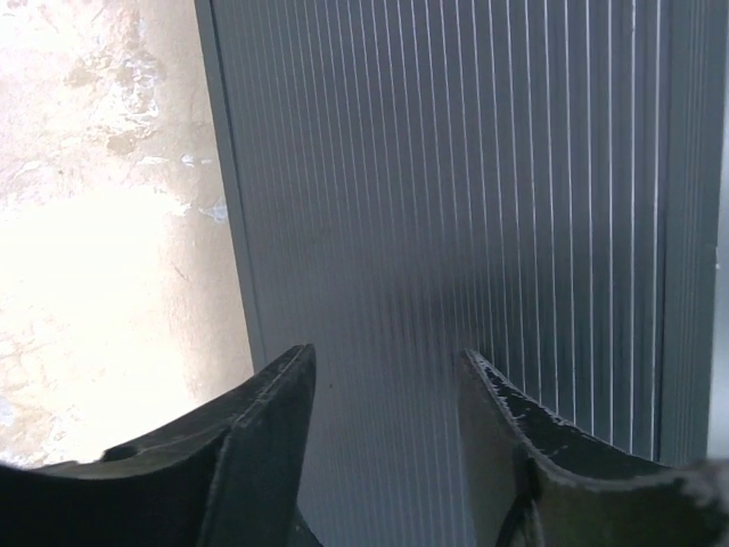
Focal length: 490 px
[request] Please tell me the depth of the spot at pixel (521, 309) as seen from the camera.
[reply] approximately 0.139 metres
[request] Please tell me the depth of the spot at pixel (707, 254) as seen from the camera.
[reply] approximately 0.100 metres
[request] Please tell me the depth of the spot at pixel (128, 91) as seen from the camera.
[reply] approximately 0.280 metres
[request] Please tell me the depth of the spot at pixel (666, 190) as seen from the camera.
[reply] approximately 0.106 metres
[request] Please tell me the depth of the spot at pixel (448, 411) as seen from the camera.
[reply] approximately 0.167 metres
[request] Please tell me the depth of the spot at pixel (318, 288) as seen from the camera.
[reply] approximately 0.216 metres
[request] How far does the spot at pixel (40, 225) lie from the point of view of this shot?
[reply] approximately 0.278 metres
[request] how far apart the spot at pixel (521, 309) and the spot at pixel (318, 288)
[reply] approximately 0.101 metres
